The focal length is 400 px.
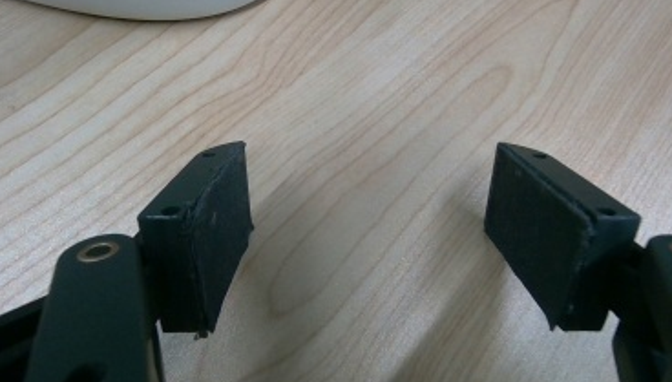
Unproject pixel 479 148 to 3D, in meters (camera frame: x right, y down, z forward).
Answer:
(0.042, -0.012, 0.115)

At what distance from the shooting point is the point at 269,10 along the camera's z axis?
0.14 meters

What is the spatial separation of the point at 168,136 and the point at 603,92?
0.14m

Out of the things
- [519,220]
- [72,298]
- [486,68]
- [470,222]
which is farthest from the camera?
[486,68]

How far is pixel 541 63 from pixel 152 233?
0.414ft

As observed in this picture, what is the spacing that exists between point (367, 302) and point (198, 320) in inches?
1.64

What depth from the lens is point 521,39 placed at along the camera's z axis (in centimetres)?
13.3

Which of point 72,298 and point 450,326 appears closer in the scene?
point 72,298

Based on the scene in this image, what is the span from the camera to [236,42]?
133mm

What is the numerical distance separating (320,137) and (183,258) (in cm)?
6.1

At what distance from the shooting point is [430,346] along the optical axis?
0.304 feet

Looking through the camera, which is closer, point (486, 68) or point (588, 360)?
point (588, 360)

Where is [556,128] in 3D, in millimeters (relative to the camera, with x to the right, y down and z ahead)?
(66, -19, 117)

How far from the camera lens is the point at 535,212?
0.07m

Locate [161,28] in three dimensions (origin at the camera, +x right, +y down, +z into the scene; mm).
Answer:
(-60, -56, 136)

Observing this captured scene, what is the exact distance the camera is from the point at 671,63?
0.13 meters

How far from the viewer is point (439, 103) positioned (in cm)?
12.2

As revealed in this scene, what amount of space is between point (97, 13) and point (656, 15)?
0.20 meters

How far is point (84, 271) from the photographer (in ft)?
0.20

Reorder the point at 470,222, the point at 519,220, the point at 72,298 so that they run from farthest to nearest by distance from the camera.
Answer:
the point at 470,222, the point at 519,220, the point at 72,298

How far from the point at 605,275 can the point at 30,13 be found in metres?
0.18

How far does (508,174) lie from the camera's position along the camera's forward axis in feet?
0.27
